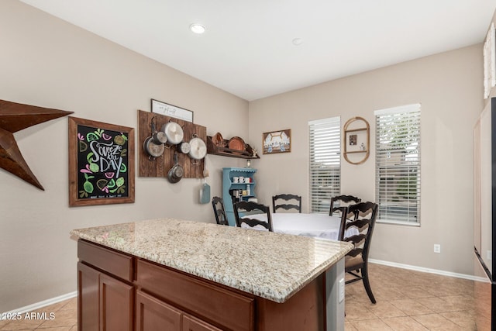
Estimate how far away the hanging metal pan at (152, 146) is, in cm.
346.5
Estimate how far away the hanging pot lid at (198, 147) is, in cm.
412.5
